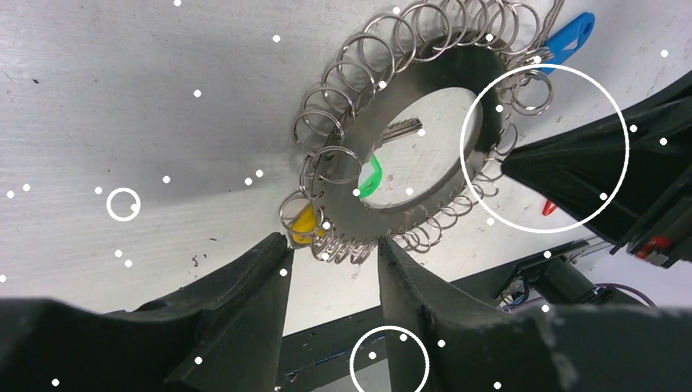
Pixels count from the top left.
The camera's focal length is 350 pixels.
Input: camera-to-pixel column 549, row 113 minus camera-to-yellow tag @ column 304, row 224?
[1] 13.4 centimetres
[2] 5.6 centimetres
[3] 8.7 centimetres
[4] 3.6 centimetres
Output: 2
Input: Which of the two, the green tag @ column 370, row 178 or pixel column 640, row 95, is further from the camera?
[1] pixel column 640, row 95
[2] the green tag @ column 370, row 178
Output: 1
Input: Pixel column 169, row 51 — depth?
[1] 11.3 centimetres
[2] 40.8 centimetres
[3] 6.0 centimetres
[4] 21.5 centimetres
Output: 1
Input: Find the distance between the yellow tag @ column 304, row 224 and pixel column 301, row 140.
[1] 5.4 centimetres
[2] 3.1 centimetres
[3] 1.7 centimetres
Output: 1
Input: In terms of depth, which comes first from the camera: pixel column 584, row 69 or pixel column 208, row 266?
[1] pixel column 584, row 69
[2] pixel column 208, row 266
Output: 2
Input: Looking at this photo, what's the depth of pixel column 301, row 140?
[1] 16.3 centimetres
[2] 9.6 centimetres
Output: 1
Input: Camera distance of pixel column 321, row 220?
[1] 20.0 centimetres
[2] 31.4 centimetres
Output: 1
